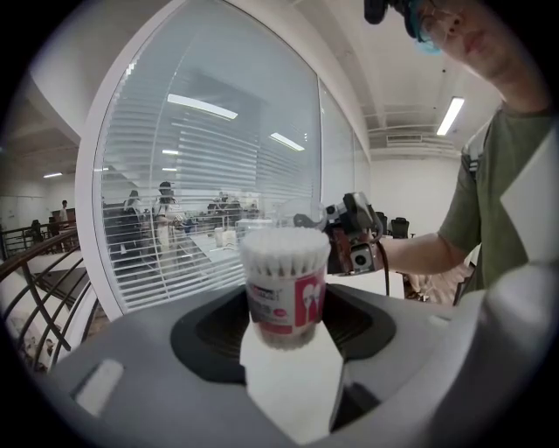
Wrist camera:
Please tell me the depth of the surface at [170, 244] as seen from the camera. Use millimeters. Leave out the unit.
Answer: 325
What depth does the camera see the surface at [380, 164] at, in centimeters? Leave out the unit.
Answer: 306.1
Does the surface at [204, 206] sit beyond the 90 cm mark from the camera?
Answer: No.
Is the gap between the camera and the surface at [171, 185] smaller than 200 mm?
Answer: No.
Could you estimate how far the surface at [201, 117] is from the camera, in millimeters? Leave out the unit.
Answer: 318
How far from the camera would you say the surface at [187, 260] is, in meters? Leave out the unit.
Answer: 0.367
